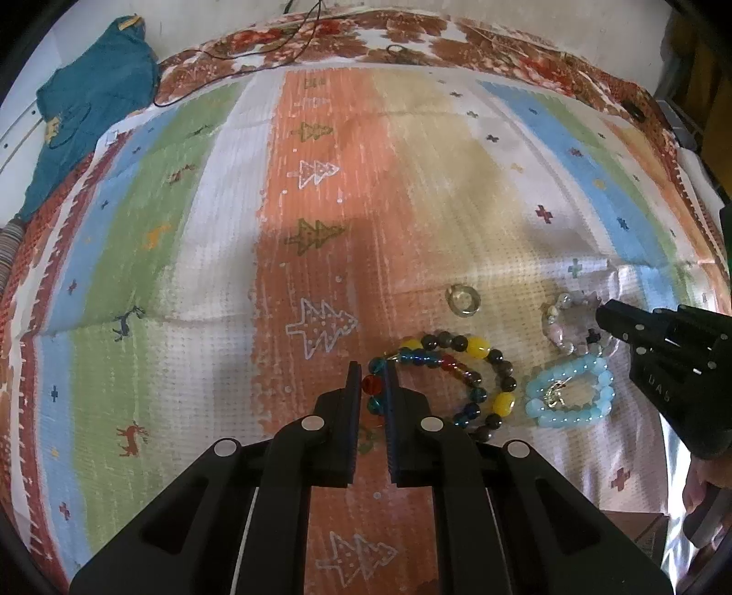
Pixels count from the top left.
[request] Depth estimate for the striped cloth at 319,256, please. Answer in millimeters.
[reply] 173 mm
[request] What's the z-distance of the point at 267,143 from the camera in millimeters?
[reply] 222 mm
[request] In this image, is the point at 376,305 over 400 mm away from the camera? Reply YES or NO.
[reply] NO
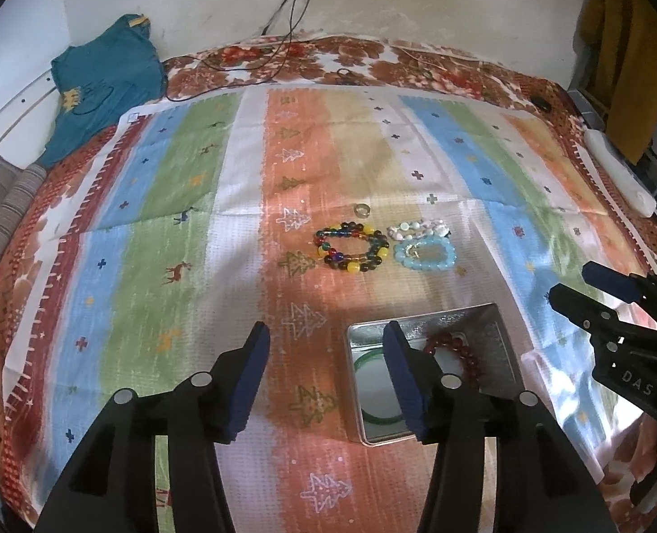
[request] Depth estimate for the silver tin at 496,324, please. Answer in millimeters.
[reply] 202 mm
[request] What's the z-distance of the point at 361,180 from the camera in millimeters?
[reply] 367 mm
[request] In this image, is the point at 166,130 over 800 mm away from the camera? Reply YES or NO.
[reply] NO
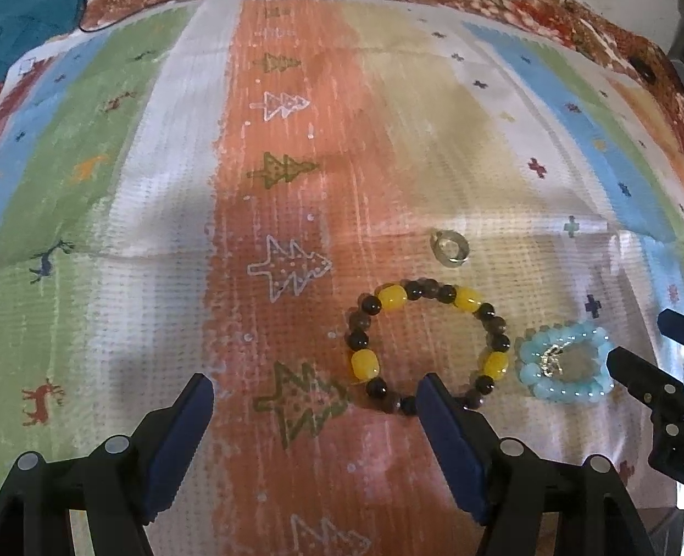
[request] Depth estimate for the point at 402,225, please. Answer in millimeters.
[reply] 178 mm
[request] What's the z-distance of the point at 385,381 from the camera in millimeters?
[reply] 143 mm
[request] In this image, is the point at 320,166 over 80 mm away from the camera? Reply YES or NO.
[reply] YES
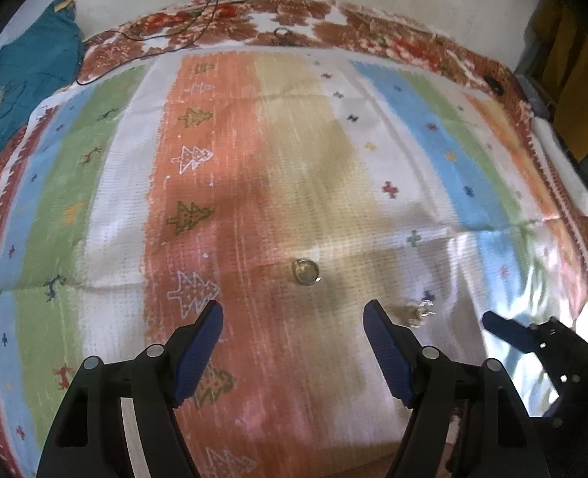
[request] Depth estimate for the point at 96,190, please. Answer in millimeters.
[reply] 177 mm
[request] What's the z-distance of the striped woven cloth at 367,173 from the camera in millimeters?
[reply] 223 mm
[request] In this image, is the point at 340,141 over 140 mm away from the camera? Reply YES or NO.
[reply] YES
